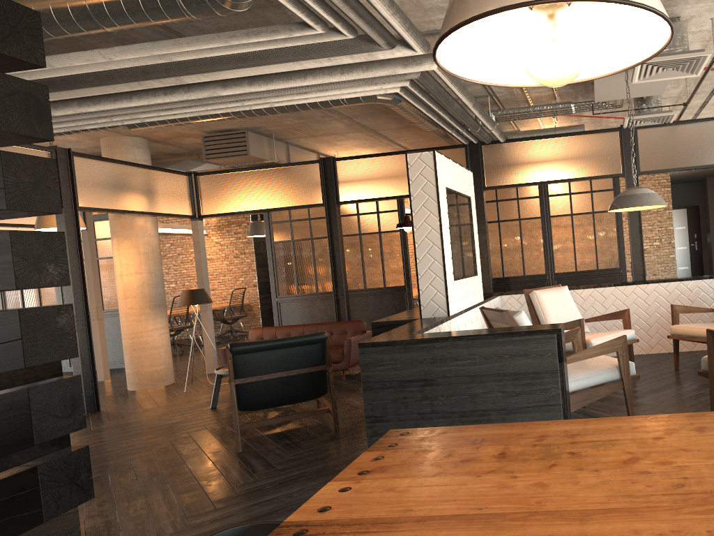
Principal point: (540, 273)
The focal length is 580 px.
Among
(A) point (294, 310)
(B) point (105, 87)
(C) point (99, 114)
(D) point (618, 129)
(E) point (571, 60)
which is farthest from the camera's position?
(A) point (294, 310)

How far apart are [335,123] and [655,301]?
4.55 m

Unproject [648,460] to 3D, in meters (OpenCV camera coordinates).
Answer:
(0.23, 0.40, 1.25)

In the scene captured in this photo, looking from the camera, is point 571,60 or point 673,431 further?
point 673,431

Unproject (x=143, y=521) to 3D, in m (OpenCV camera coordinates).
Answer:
(-2.13, 1.33, 3.12)

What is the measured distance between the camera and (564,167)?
7.36 metres

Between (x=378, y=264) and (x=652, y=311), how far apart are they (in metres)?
4.34

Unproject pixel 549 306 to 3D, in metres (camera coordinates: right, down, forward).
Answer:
(0.09, 0.32, 5.72)

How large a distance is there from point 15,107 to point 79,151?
5866 millimetres

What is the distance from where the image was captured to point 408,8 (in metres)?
4.21

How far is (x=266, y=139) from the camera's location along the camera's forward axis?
750cm

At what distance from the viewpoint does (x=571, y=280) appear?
846 cm

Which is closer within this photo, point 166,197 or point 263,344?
point 263,344

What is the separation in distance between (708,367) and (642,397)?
0.92 metres

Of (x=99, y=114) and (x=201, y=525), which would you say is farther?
(x=99, y=114)

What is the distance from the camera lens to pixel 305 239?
8.83m

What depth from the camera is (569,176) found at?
7.36 metres

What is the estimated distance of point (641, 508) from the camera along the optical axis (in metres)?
1.03

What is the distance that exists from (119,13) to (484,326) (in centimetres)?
365

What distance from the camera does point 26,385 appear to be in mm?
2886

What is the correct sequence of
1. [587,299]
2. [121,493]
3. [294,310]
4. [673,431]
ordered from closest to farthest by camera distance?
1. [673,431]
2. [121,493]
3. [587,299]
4. [294,310]

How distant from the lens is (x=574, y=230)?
27.7ft

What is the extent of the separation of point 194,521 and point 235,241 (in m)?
11.2
